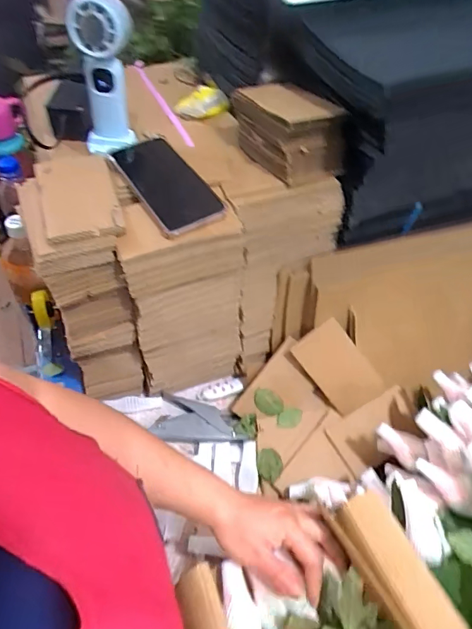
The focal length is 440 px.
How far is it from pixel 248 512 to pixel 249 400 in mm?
250

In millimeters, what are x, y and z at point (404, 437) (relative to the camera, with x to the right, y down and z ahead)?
(208, 153, 551)

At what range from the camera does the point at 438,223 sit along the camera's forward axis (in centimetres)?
66.9

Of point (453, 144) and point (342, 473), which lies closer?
point (453, 144)

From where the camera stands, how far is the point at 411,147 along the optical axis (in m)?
0.512

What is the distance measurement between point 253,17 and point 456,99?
0.283 meters

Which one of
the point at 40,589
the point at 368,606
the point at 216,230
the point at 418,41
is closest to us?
the point at 40,589

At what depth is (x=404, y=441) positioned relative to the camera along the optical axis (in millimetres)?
546

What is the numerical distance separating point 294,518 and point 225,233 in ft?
1.016

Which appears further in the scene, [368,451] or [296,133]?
[368,451]

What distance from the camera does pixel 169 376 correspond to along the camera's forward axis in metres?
0.664

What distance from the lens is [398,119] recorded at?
0.465 meters

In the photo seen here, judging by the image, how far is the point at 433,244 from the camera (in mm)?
674

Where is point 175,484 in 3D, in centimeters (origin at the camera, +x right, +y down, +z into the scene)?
(-5.8, 16.2, 42.3)

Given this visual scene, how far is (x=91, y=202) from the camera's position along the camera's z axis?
1.604 ft

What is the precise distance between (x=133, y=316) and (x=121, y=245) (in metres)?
0.104

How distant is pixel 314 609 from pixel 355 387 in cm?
32.6

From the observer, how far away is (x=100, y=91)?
560mm

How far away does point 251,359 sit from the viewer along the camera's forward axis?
71.7cm

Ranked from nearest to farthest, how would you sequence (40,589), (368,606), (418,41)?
(40,589) < (368,606) < (418,41)

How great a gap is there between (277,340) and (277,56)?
0.408 meters

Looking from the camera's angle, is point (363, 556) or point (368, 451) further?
point (368, 451)

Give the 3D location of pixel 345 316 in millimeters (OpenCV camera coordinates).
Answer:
(157, 3, 638)
